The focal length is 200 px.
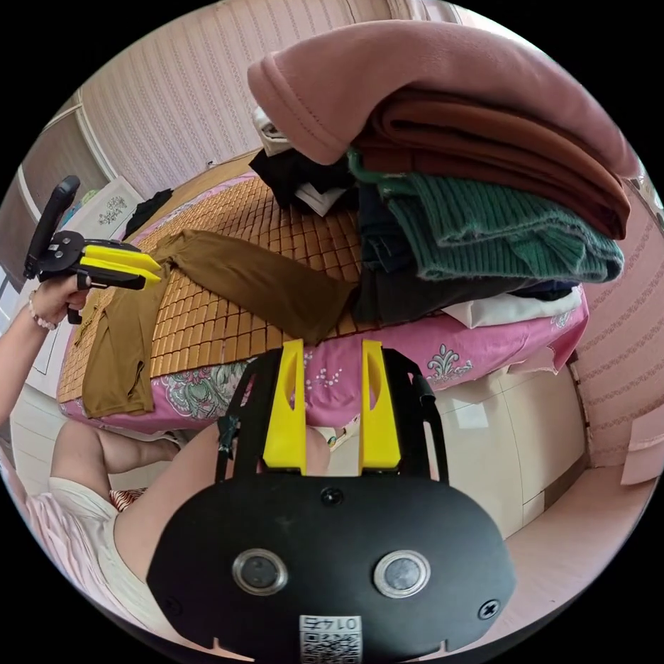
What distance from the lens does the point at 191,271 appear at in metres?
0.351

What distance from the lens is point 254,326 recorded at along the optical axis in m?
0.265

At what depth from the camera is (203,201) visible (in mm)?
622

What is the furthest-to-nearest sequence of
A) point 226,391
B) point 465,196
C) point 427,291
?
1. point 226,391
2. point 427,291
3. point 465,196

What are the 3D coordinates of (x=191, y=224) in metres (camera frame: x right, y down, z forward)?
(-0.465, -0.363, 0.514)

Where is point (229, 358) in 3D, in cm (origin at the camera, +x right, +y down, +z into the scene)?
(-14.1, 3.5, 25.2)

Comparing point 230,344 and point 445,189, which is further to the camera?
point 230,344

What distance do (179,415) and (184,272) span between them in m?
0.300

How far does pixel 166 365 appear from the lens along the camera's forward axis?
0.865ft

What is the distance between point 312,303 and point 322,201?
0.229m

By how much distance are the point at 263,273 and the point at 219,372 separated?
167mm

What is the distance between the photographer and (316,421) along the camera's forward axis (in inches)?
8.98

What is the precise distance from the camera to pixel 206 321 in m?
0.289

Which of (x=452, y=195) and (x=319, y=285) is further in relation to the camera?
(x=319, y=285)

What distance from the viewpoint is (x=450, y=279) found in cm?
16.9

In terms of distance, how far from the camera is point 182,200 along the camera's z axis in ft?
2.533

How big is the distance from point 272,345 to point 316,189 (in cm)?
30.0

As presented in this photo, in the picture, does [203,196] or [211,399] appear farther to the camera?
[203,196]

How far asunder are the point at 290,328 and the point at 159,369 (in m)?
0.253

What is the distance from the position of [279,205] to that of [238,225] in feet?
0.371

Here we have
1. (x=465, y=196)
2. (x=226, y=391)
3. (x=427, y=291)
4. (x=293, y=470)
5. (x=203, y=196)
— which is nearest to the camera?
(x=293, y=470)

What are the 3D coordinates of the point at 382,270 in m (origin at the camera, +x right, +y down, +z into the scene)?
(0.057, -0.071, 0.219)

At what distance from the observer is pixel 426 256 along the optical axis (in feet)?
0.473
